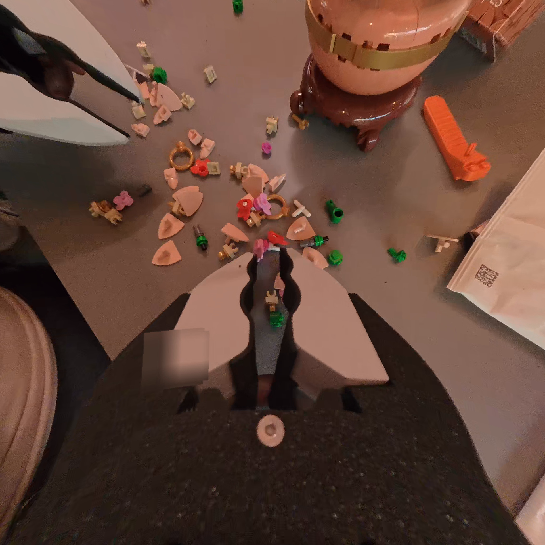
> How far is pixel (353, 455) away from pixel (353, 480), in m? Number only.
0.004
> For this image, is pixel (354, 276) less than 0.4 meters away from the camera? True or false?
True
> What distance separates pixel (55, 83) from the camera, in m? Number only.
0.139
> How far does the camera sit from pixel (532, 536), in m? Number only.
0.113
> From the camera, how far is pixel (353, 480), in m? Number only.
0.043
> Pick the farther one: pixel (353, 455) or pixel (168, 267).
pixel (168, 267)
